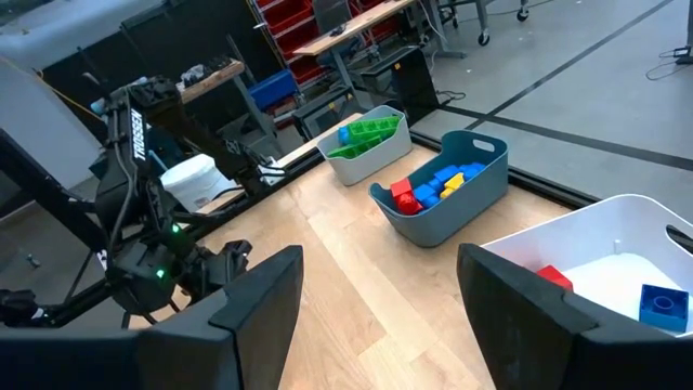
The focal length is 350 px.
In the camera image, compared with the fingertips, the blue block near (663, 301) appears lower.
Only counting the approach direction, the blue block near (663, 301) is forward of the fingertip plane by 6.8 inches.
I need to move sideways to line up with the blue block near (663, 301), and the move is 11.0 inches to the right.
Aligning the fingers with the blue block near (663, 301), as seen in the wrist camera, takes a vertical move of 5.8 inches down.
